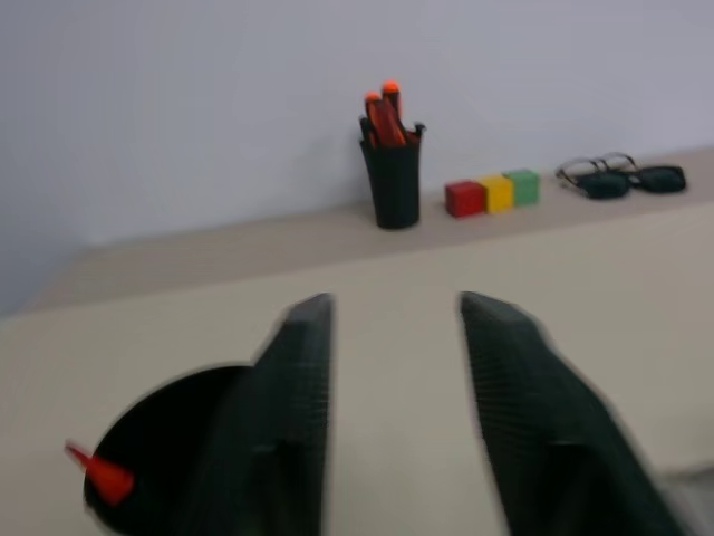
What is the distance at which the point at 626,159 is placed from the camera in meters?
0.732

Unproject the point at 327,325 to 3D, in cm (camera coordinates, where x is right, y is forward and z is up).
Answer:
(-0.7, 9.6, -1.2)

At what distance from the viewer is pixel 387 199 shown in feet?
1.945

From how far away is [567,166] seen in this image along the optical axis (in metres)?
0.722

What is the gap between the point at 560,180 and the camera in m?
0.700

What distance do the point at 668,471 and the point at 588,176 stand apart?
48.2cm

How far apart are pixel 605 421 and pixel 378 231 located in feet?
1.825

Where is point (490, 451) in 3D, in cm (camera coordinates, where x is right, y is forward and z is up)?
(2.5, 8.3, -3.5)

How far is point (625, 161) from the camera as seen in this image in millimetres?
729

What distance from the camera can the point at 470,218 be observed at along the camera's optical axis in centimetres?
61.7

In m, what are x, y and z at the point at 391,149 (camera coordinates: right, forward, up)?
(0.041, 0.554, 0.150)

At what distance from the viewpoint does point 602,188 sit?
0.612 m

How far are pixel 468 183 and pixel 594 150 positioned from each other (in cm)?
26.2

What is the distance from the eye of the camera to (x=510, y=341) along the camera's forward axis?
7.6cm

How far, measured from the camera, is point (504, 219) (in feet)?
1.965
